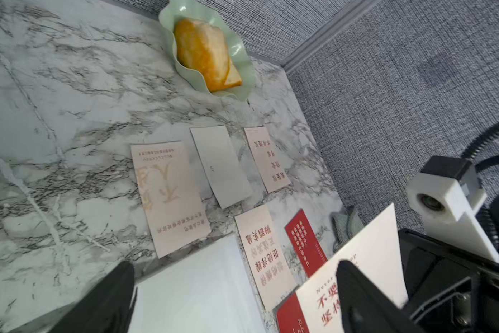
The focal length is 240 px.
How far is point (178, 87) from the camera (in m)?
0.45
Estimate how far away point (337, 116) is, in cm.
77.1
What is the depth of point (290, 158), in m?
0.61
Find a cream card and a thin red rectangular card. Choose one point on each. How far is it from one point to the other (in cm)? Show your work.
Cream card: at (170, 195), depth ≈ 34.2 cm
Thin red rectangular card: at (303, 239), depth ≈ 50.9 cm
Gap across the image ≈ 27.1 cm
Depth gap = 50.9 − 34.2 = 16.7 cm
Distance = √(gap across the image² + depth gap²) = √(27.1² + 16.7²) = 31.8 cm
